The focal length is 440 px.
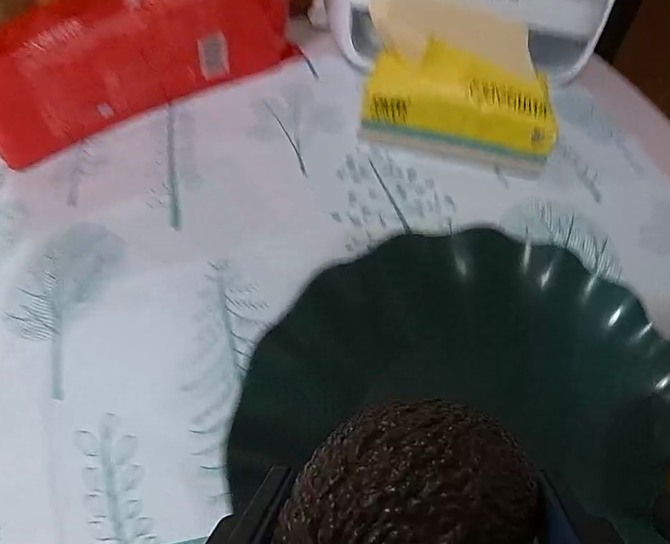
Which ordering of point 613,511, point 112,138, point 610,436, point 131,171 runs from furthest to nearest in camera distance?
point 112,138, point 131,171, point 610,436, point 613,511

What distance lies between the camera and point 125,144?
32.3 cm

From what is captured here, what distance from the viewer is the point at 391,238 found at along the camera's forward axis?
0.220m

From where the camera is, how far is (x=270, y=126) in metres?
0.324

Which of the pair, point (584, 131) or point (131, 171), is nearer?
point (131, 171)

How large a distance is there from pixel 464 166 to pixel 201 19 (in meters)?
0.237

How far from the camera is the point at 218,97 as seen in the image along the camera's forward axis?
35.4cm

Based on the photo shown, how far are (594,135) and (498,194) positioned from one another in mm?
155

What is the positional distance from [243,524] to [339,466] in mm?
26

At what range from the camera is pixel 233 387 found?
8.03 inches

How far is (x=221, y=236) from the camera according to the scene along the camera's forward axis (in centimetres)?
26.0

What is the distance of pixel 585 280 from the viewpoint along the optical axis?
210mm

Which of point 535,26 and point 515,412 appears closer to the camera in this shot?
point 515,412

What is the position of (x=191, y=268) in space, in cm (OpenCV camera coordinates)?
(-8.4, -0.4, 24.6)

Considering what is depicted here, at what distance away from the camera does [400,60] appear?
0.277m

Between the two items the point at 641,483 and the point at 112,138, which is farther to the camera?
the point at 112,138

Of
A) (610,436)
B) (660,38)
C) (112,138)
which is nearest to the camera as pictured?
(610,436)

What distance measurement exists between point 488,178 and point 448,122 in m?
0.049

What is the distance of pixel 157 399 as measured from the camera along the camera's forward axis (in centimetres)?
20.0

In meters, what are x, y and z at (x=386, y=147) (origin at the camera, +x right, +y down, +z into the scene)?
(0.034, -0.091, 0.306)

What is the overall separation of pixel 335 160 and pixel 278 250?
0.085 meters

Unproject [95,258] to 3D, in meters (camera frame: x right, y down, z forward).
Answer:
(-0.155, -0.016, 0.254)

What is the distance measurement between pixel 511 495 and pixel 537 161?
261mm
